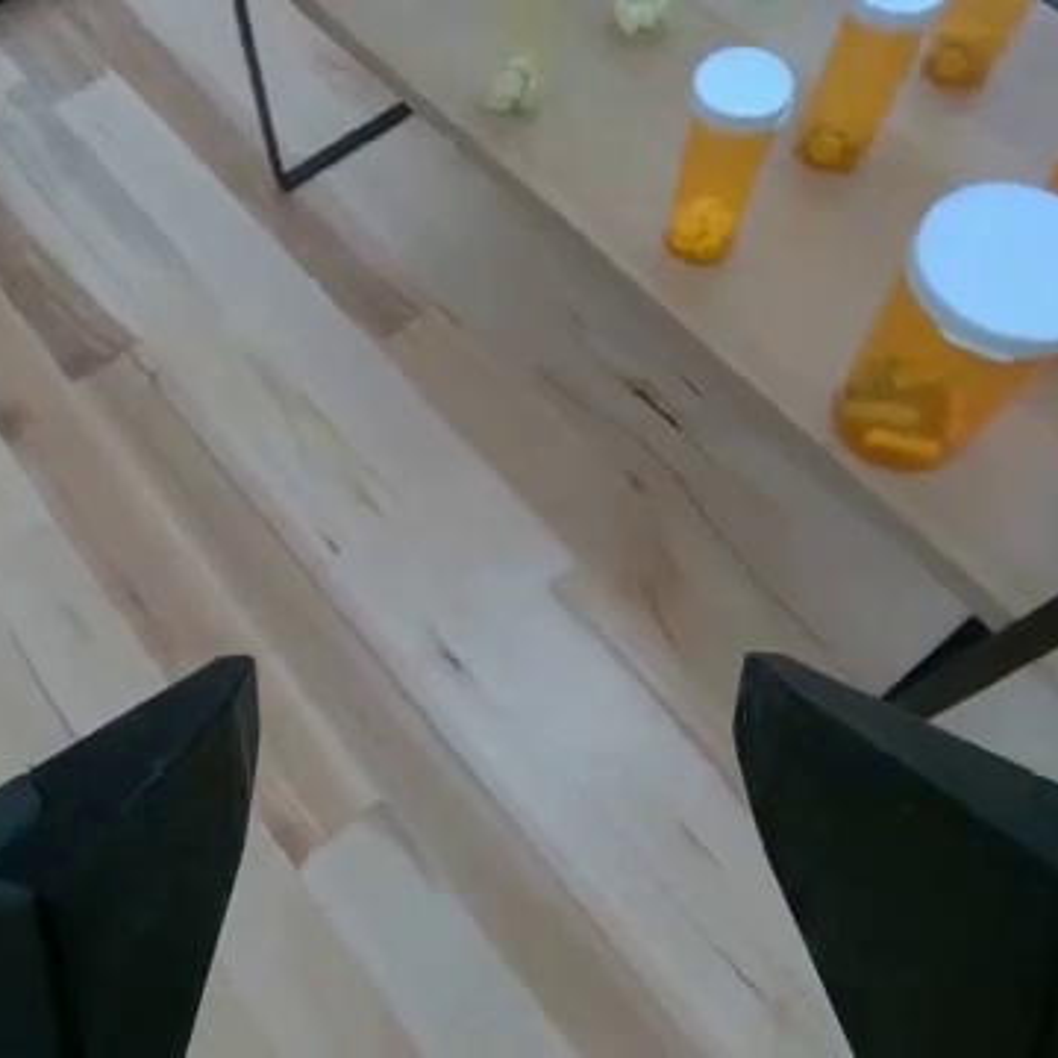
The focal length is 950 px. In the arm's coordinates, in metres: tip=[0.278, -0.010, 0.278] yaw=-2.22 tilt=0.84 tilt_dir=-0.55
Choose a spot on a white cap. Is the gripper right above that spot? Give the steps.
White cap: at (1012, 274)
Spot straight below the gripper: (529, 922)
Offset right in the image ≈ 0.117 m
Offset up in the image ≈ 0.116 m
Image right, in the arm's axes = (cos(yaw), sin(yaw)) = (cos(-2.22), sin(-2.22)) = (-0.605, -0.797)
Image up, in the arm's axes = (-sin(yaw), cos(yaw)) = (0.797, -0.605)
Move = offset right · image right + offset up · image up = 0.117 · (-0.605, -0.797) + 0.116 · (0.797, -0.605) = (0.022, -0.163) m
New position = tip + move = (0.278, -0.010) + (0.022, -0.163) = (0.300, -0.173) m
Distance to move = √(0.022² + (-0.163)²) = 0.164 m
Lined up (within 0.02 m)? 0.164 ≥ 0.02, so no
